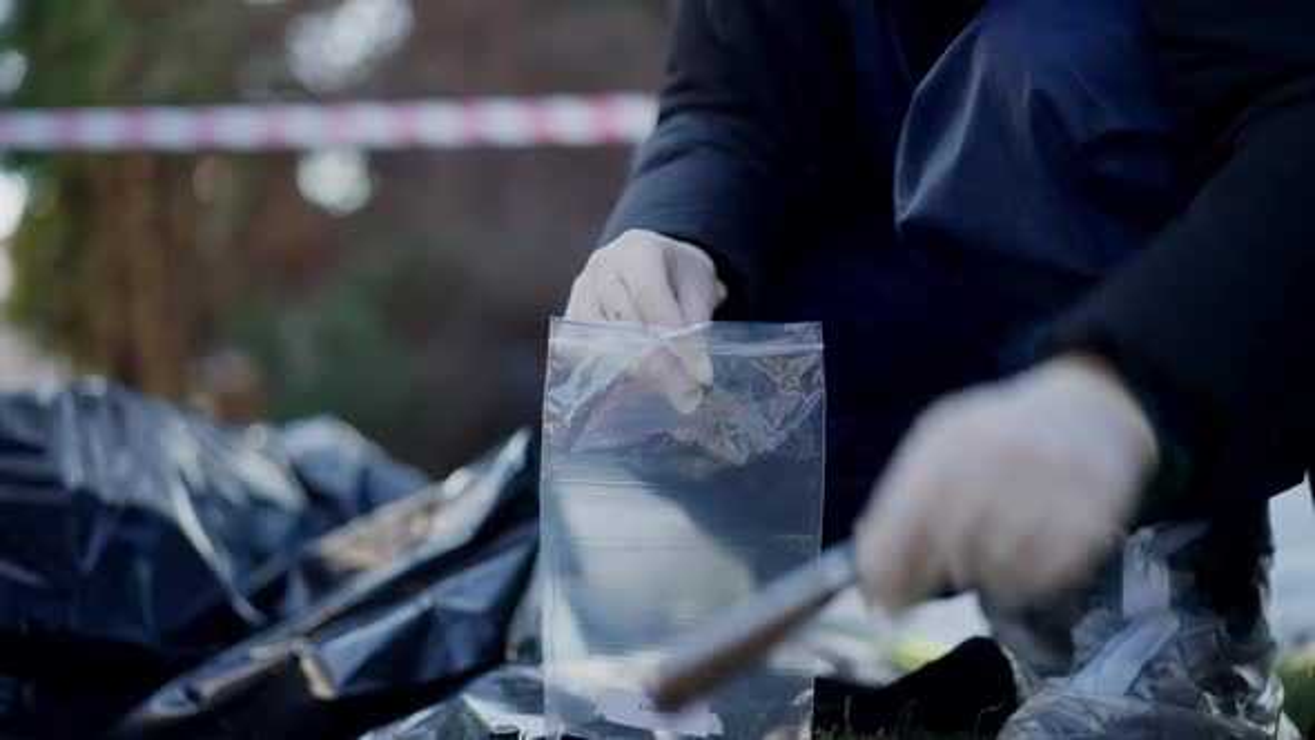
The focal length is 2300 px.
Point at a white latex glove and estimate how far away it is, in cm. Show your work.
Location: (1008, 489)
Edge pixels: (861, 578), (1140, 409)
Span in the image = sqrt((1140 - 861)^2 + (578 - 409)^2) = 326 px
True span ≈ 13.0 cm
Depth = focal length * true span / span in the image = 2300 * 13.0 / 326 = 91.7 cm
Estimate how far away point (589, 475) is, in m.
1.34
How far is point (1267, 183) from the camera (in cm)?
103.5
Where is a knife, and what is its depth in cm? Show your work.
Location: (747, 631)
Edge pixels: (651, 698), (852, 558)
Span in the image = sqrt((852 - 651)^2 + (698 - 558)^2) = 245 px
True span ≈ 9.7 cm
Depth = focal length * true span / span in the image = 2300 * 9.7 / 245 = 91.1 cm
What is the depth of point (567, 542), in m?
1.35
